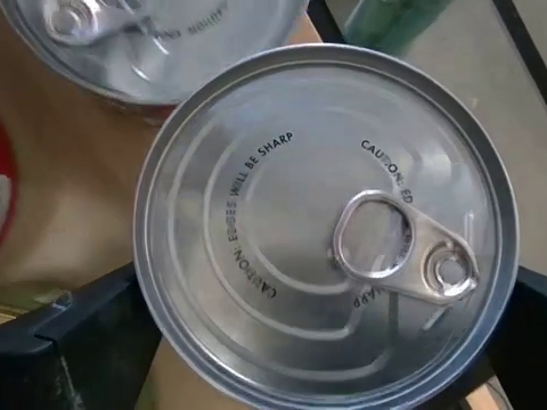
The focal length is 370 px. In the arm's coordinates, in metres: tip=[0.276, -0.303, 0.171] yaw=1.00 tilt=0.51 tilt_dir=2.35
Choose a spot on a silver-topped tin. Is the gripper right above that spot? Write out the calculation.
Silver-topped tin: pixel (324, 229)
Where the gripper would land: (324, 268)
Gap right in the image ≈ -0.006 m
Gap up in the image ≈ 0.010 m
Image right, in the arm's axes = (cos(yaw), sin(yaw)) = (cos(1.00), sin(1.00)) = (0.540, 0.841)
Image up, in the arm's axes = (-sin(yaw), cos(yaw)) = (-0.841, 0.540)
Move = gap right × image right + gap up × image up = -0.006 × (0.540, 0.841) + 0.010 × (-0.841, 0.540) = (-0.012, 0.000) m
Target = tip + move = (0.276, -0.303) + (-0.012, 0.000) = (0.264, -0.303) m
Distance to move = √((-0.012)² + 0.000²) = 0.012 m
Lined up (within 0.02 m)? 0.012 < 0.02, so yes
